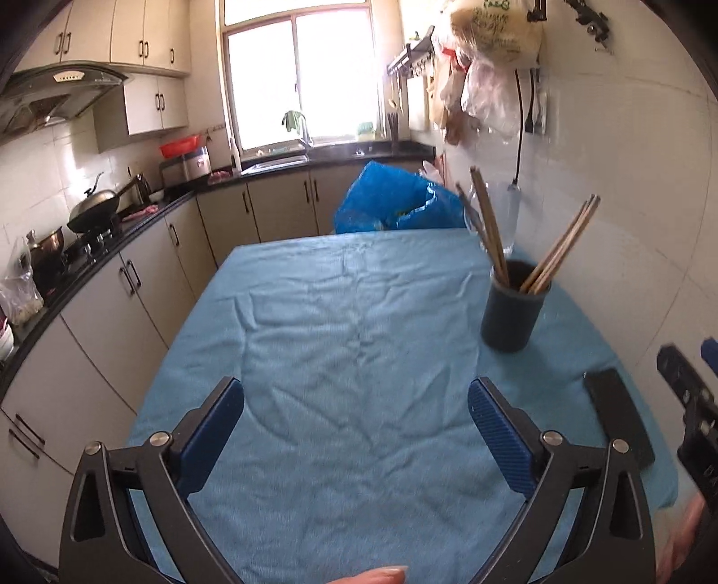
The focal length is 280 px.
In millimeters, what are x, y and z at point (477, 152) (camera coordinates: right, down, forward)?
(465, -569, 879)

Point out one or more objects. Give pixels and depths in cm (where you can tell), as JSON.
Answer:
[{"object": "dark cup", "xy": [512, 308], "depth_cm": 28.8}, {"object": "blue plastic bag", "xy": [395, 202], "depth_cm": 88.9}, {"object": "blue tablecloth", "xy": [350, 341], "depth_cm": 36.9}, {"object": "flat black phone-like slab", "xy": [621, 418]}]

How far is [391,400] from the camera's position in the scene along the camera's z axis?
29.0 centimetres

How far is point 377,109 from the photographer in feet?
5.52

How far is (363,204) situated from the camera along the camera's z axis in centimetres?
84.0

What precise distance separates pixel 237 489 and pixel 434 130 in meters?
1.64

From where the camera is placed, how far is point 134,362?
838 millimetres

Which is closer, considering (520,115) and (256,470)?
(256,470)

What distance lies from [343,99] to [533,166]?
1656 mm

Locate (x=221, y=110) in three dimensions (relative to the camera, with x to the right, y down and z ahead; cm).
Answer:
(-100.4, -141.7, 151.2)

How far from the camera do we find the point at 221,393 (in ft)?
0.30

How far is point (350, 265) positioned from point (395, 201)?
1.526 ft

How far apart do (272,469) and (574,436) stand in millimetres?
326

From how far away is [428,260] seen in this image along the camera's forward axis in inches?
21.01

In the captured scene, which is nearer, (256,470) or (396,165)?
(256,470)

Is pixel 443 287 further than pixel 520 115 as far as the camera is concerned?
No

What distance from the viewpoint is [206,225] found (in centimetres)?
151.3

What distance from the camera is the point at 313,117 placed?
1.72m
